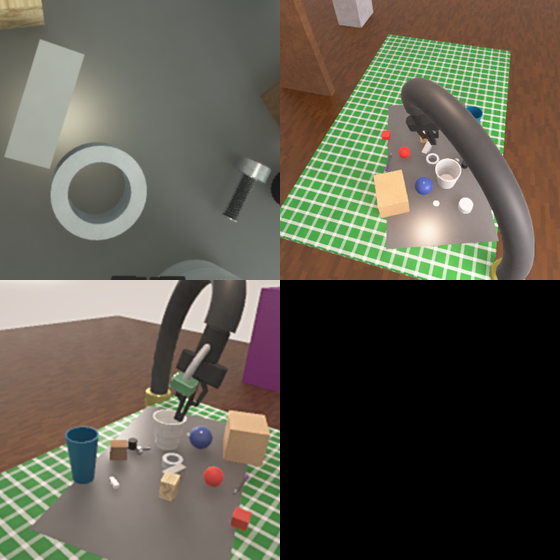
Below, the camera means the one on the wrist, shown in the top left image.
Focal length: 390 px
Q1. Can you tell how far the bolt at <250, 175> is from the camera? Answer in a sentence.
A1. The range from the camera to the bolt at <250, 175> is 8.5 in.

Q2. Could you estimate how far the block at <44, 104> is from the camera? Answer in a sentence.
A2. The z-distance from the camera to the block at <44, 104> is 7.2 in.

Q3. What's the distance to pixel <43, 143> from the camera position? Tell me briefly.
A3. The picture puts pixel <43, 143> at a depth of 7.3 in.

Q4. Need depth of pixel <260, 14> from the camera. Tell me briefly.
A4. The z-distance from the camera to pixel <260, 14> is 9.0 in.

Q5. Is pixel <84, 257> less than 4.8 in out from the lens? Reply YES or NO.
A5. NO

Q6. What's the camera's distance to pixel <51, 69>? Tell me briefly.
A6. Along the camera's viewing axis, pixel <51, 69> is 7.2 in out.

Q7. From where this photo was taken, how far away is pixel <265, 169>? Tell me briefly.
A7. Pixel <265, 169> is at a depth of 8.5 in.

